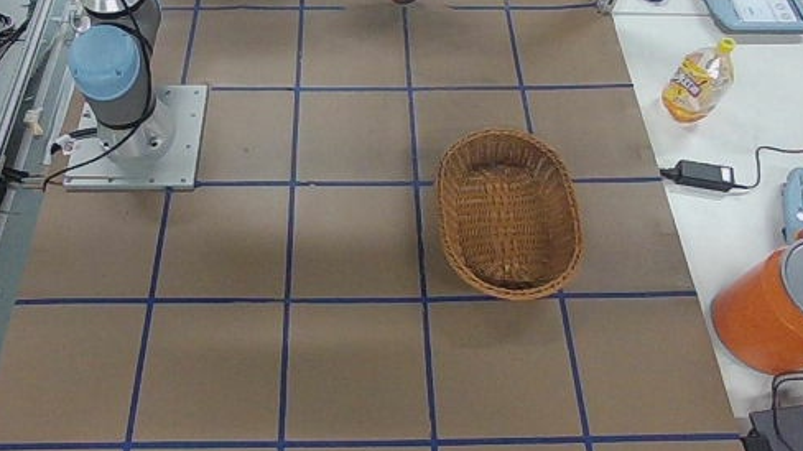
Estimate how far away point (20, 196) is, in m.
2.13
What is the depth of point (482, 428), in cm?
95.5
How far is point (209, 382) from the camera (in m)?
1.00
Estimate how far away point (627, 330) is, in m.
1.03
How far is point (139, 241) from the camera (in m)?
1.12
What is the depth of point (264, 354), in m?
1.02
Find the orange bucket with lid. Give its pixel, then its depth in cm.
(802, 305), 91.7 cm
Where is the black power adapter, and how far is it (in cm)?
(719, 178), 124.5 cm
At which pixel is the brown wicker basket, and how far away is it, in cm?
(510, 213), 112.2 cm
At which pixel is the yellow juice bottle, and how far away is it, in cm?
(695, 88), 126.9 cm
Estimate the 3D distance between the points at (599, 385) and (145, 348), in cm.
75.3
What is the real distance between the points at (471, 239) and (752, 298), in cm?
46.3
